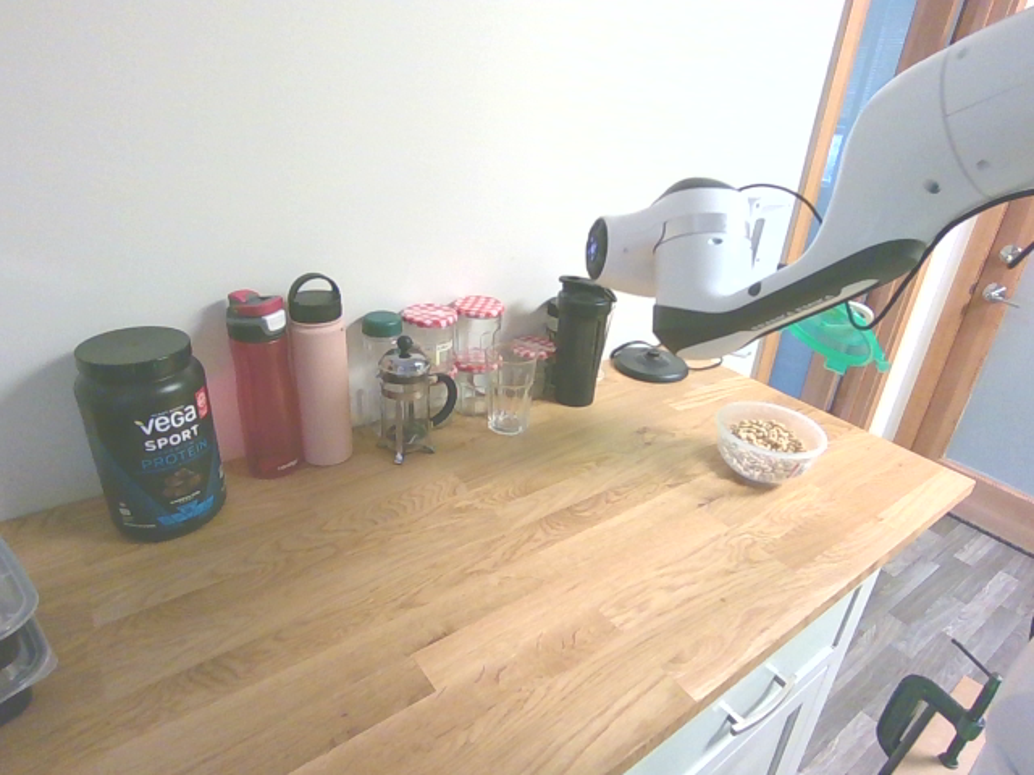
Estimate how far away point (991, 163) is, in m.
0.397
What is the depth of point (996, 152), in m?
0.390
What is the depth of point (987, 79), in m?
0.380
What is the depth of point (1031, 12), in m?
0.373
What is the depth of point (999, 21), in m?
0.391
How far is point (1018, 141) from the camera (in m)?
0.379
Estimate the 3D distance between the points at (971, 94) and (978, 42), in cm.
3.5
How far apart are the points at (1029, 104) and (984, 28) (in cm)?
6.9
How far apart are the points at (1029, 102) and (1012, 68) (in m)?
0.023
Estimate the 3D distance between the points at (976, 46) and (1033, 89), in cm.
5.0
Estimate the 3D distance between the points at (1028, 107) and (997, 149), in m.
0.027
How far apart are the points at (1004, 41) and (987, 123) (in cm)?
4.6
